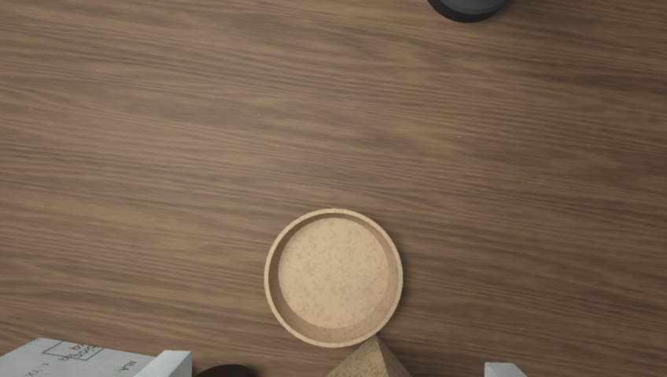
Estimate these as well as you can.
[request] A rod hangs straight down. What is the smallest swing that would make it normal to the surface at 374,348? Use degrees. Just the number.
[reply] 90
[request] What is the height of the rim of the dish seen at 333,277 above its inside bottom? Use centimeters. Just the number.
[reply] 1.9
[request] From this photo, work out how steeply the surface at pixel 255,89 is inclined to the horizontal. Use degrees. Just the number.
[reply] 0
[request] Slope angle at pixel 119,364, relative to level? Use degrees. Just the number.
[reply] 90
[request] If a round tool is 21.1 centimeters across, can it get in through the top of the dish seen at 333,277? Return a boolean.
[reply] false
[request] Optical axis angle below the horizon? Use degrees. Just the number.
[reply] 89
